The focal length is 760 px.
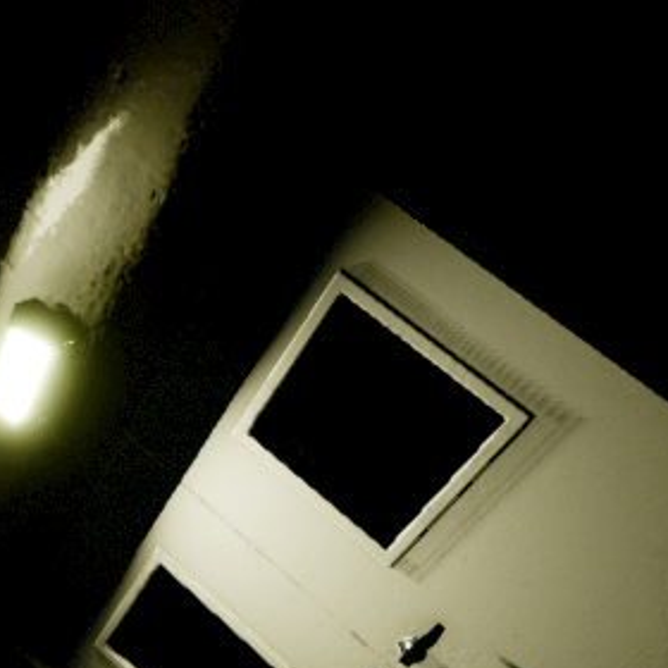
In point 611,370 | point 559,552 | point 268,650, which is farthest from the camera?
point 268,650

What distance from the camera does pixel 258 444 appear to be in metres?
2.91

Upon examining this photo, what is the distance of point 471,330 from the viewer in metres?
2.51

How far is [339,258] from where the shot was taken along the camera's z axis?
2611 millimetres

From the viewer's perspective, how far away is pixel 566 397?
8.05 feet

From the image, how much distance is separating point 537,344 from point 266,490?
119cm

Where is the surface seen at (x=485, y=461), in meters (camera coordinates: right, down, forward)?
(0.49, 0.43, 2.59)

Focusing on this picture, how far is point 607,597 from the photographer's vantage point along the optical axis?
257cm

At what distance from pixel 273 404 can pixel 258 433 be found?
145 millimetres

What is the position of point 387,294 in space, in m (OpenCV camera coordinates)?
(0.16, -0.12, 2.58)

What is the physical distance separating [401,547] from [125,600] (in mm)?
1459

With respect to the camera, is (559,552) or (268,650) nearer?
(559,552)

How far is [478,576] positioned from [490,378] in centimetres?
74

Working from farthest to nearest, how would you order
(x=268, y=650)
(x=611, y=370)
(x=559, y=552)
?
(x=268, y=650)
(x=559, y=552)
(x=611, y=370)

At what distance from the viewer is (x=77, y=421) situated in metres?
3.11

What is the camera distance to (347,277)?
2600 mm

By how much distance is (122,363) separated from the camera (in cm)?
293

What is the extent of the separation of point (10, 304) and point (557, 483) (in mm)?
2222

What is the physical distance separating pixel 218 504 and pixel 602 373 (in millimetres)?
1561

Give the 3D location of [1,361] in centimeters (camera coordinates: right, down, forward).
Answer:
(-135, 11, 293)

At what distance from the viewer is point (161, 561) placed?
3275mm
